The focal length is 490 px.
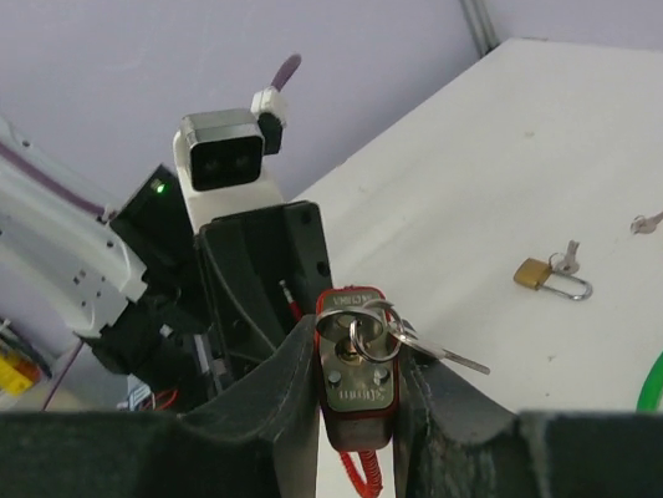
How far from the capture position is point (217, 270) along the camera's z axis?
27.0 cm

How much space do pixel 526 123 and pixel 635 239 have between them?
280 millimetres

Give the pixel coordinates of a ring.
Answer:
[375, 324]

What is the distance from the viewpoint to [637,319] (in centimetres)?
39.0

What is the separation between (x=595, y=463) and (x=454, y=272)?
1.729ft

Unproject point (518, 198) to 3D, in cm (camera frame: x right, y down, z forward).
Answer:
(22.4, -6.1, 57.5)

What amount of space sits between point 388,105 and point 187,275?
2.169 feet

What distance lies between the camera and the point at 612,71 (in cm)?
65.5

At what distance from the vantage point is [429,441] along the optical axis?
0.068m

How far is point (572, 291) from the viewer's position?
17.36 inches

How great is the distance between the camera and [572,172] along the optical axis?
0.556 m

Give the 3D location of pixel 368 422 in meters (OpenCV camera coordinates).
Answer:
(0.009, 0.040, 0.110)

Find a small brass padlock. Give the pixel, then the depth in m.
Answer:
[536,274], 0.465 m

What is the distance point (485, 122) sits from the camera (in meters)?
0.731

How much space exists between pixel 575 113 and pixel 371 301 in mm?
632

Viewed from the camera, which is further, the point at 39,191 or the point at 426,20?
the point at 426,20

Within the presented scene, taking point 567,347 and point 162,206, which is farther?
point 567,347

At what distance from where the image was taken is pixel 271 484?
6.4 centimetres

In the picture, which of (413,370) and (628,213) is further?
(628,213)
